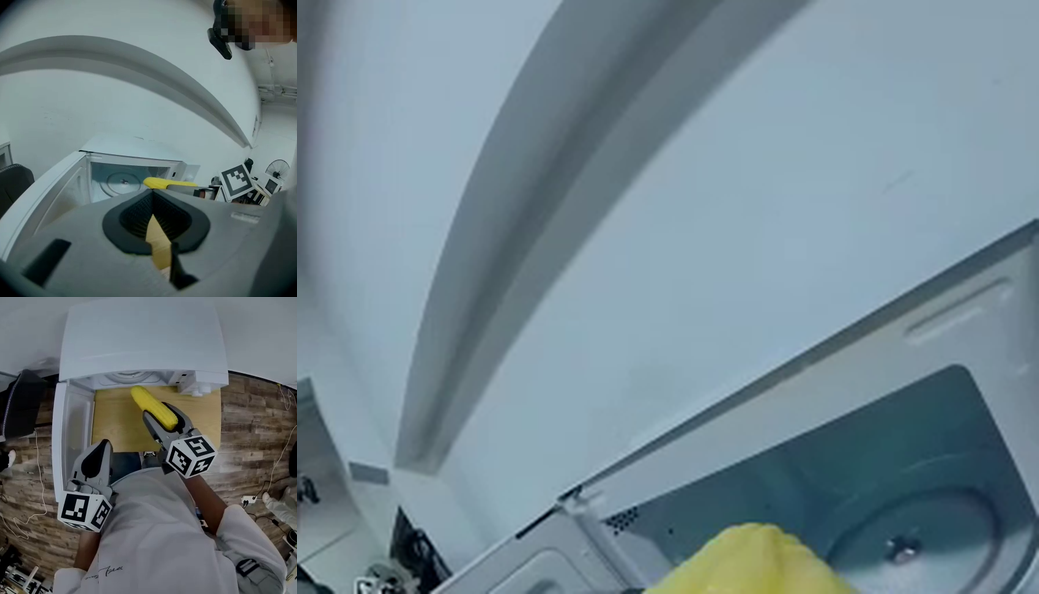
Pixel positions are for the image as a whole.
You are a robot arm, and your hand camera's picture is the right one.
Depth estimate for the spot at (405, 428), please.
1597 mm.
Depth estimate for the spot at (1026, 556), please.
167 mm.
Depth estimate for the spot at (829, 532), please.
362 mm.
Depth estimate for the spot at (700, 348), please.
676 mm.
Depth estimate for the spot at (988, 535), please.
210 mm.
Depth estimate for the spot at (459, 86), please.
703 mm.
